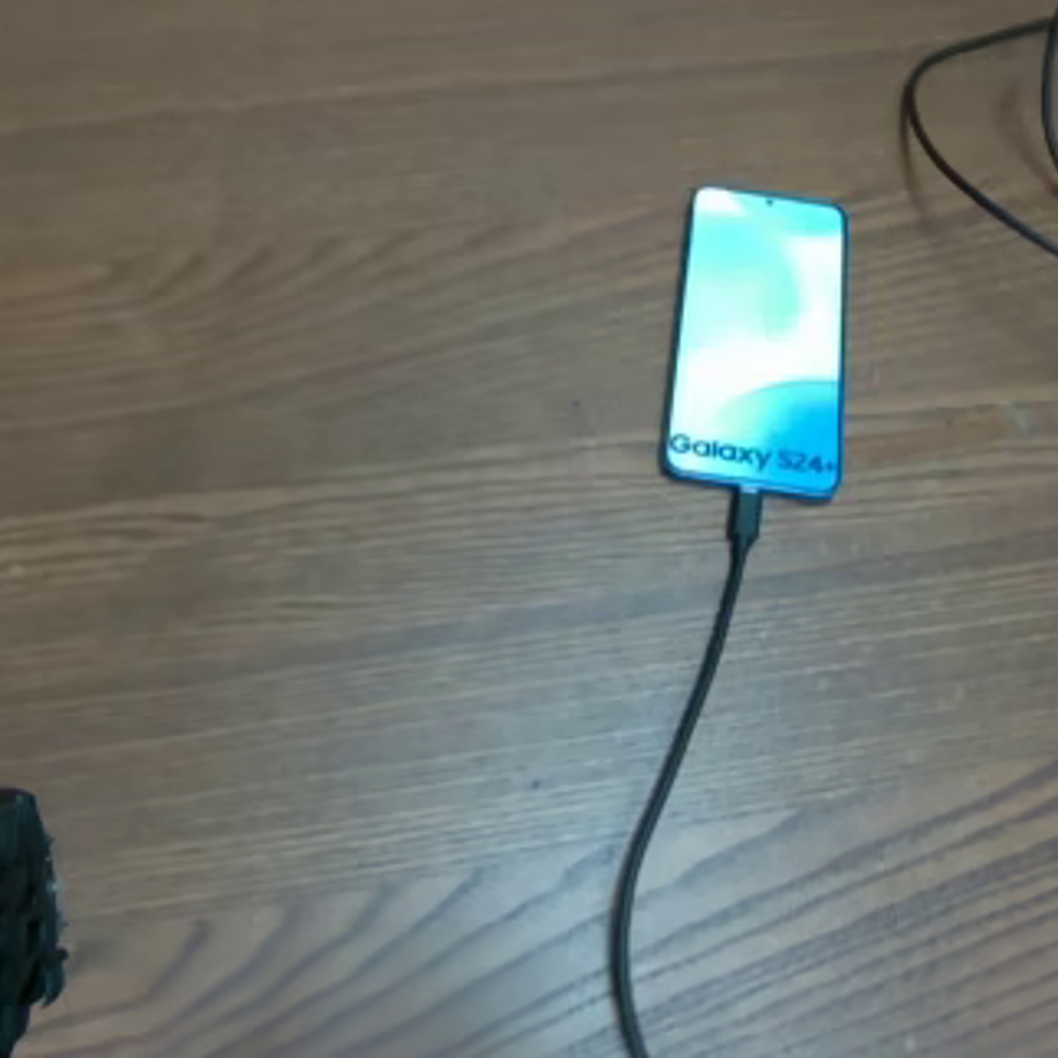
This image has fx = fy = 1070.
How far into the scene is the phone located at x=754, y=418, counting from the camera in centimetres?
around 45.7 centimeters
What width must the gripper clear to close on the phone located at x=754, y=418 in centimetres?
around 7.5 centimeters
